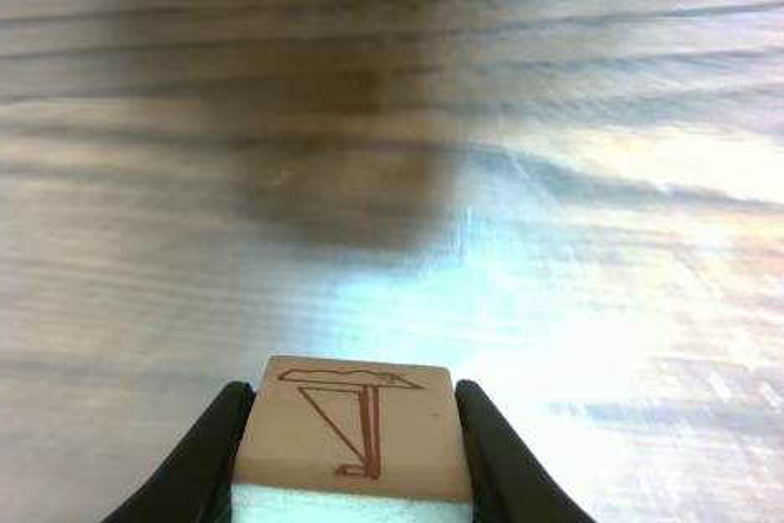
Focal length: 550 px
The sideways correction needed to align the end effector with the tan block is 0.3 cm right.
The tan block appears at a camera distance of 7.4 cm.
